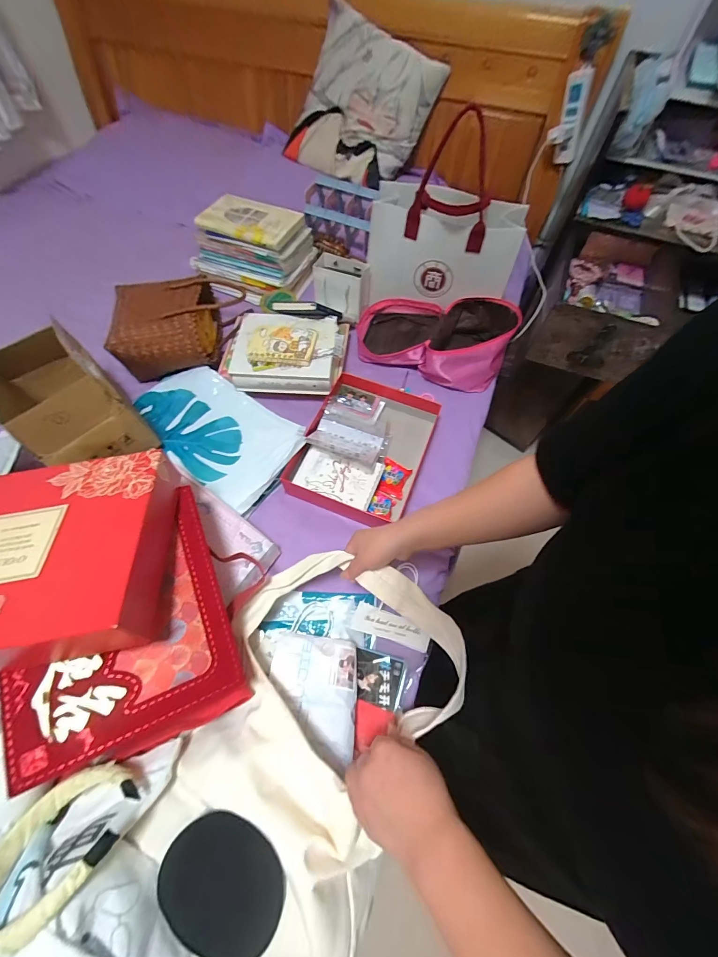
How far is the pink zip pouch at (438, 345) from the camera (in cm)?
88.4
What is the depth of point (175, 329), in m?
0.77
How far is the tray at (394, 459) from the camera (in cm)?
73.0
